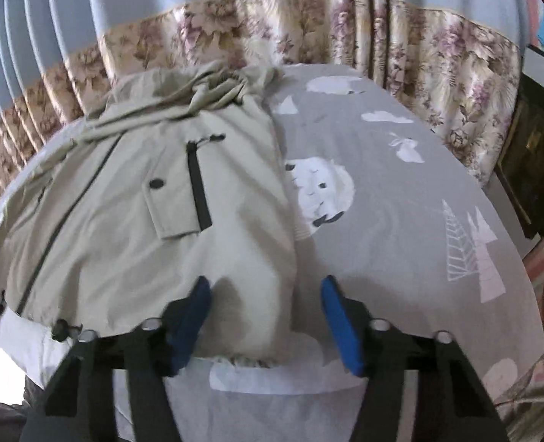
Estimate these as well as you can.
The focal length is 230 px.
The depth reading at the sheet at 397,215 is 6 inches.
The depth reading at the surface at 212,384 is 4 inches.
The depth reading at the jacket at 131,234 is 6 inches.
